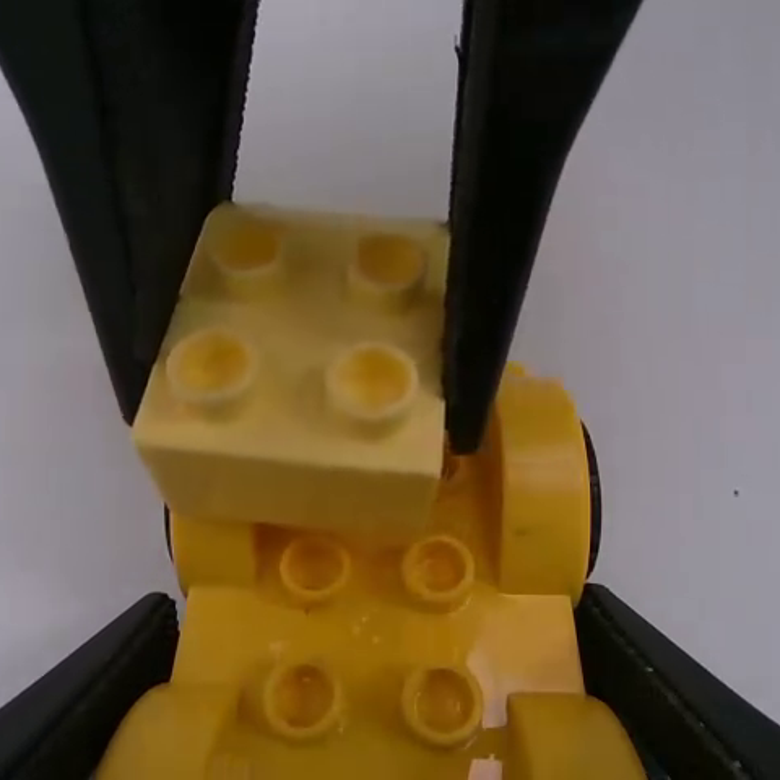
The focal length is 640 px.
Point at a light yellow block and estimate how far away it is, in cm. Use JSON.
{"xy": [242, 446], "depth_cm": 6.9}
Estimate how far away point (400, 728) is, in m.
0.071
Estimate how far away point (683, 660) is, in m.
0.068
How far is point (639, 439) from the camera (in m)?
0.122
